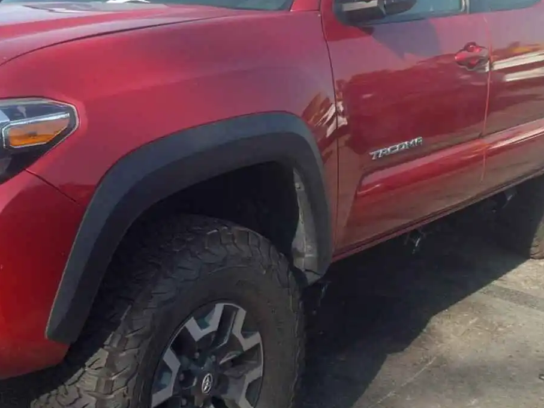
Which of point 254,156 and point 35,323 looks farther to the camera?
point 254,156

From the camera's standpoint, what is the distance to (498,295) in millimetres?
4733

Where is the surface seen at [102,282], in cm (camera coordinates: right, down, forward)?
(-45, 21, 227)

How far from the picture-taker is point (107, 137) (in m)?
2.11

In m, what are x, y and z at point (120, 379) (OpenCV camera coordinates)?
(-0.39, 0.46, 2.23)

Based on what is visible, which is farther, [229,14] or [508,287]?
[508,287]

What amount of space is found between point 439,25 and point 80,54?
1.79m

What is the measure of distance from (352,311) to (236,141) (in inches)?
82.3

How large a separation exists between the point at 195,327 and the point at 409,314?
2.11 meters

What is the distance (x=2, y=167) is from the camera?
1.94 meters

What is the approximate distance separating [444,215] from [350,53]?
115cm

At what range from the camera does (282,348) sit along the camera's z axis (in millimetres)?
2772

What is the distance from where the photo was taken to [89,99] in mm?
2096

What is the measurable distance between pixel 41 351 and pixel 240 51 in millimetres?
1068

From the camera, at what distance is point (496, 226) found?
5.28 meters

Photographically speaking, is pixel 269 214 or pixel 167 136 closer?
pixel 167 136

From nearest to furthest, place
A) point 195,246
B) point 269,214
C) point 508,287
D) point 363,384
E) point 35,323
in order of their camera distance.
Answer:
point 35,323 < point 195,246 < point 269,214 < point 363,384 < point 508,287

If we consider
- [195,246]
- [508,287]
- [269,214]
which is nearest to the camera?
[195,246]

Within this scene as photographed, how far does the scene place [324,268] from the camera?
9.54 feet

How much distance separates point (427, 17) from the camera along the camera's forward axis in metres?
3.49

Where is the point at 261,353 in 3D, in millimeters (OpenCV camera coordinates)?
(-34, 465, 2716)

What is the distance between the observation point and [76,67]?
83.5 inches

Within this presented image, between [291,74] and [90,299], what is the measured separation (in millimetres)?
1007
